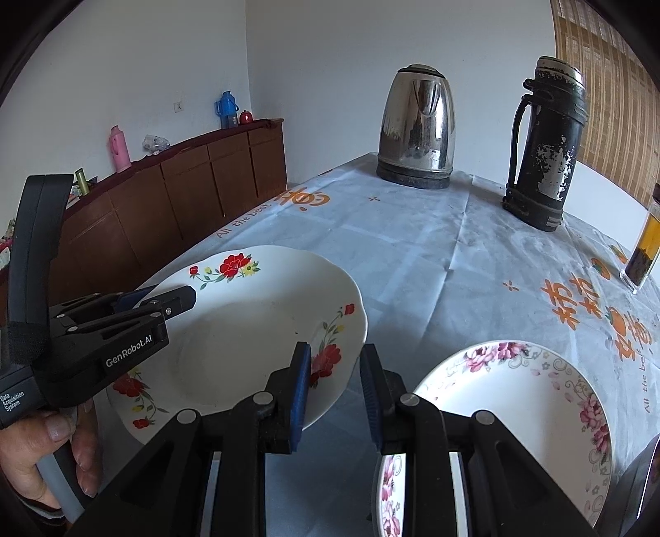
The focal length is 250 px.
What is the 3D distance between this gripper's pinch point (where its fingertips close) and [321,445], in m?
0.061

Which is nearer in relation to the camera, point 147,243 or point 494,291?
point 494,291

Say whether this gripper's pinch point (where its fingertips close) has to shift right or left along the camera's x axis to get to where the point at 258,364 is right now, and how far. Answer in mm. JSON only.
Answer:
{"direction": "left", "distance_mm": 50}

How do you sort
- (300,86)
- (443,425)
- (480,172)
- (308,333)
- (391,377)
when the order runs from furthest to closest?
(300,86) > (480,172) > (308,333) > (391,377) > (443,425)

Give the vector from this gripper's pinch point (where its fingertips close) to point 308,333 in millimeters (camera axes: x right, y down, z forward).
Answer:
(-17, -4, 35)

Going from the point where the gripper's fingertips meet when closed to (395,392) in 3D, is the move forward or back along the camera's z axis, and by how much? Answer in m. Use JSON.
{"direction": "back", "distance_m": 0.048}

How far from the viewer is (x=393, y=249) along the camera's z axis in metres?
0.280

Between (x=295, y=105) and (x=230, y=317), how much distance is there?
2.263 m

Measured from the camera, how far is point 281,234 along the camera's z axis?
307 mm

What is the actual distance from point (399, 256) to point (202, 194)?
6.052ft

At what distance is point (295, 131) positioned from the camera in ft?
6.422

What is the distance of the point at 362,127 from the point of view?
163.2 centimetres

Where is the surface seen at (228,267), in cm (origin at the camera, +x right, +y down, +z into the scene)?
(-8.7, -1.5, 20.0)

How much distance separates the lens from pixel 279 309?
186 mm

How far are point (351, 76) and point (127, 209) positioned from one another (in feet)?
5.897

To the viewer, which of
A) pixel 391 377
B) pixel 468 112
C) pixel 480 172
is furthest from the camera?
pixel 480 172

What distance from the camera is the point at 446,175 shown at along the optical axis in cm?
43.4

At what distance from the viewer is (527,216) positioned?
1.136 ft

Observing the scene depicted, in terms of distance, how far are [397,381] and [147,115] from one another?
2308 millimetres

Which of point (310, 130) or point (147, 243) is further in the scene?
point (310, 130)

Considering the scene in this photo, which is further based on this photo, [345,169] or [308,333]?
[345,169]

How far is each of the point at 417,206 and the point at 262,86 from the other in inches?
94.56

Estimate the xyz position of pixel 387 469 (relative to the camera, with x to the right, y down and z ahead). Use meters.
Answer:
(0.025, 0.085, 0.091)

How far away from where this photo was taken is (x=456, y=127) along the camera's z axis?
1.265m

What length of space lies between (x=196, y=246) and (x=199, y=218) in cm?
170.9

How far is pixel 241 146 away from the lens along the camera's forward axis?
5.699 ft

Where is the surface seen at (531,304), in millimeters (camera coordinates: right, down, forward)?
(214, 21, 210)
